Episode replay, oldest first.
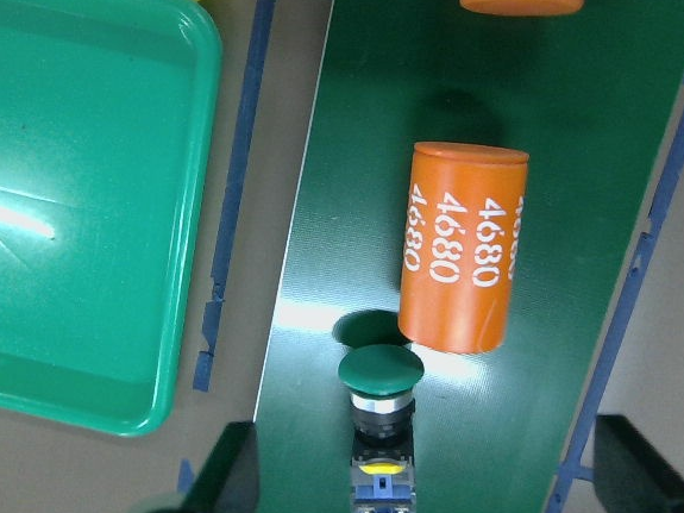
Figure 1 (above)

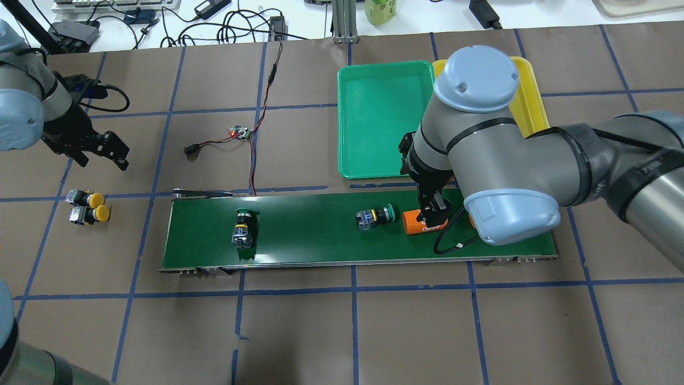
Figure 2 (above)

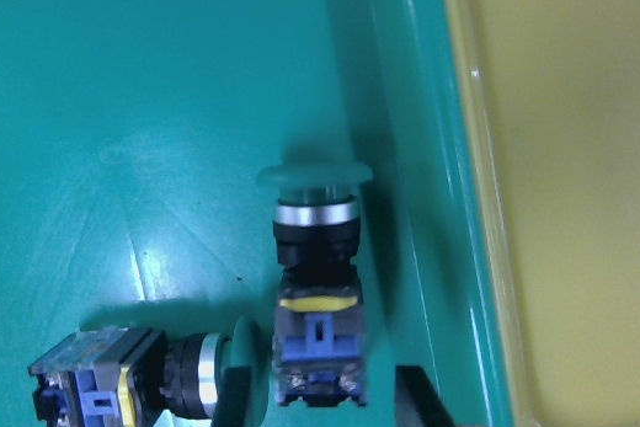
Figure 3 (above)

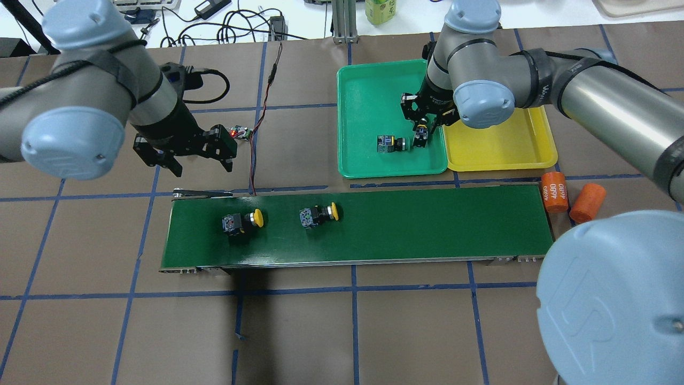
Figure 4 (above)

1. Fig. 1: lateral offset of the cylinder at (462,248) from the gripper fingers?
1.9 cm to the right
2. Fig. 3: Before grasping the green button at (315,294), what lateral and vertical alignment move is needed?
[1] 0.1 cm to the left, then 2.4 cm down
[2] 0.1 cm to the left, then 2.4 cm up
2
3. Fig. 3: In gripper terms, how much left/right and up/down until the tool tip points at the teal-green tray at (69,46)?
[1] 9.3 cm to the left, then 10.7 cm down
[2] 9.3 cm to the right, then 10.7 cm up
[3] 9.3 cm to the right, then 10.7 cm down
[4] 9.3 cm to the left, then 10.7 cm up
4
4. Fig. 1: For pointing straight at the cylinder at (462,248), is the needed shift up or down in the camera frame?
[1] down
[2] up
2
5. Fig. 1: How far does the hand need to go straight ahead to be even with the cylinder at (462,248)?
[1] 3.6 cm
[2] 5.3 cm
2
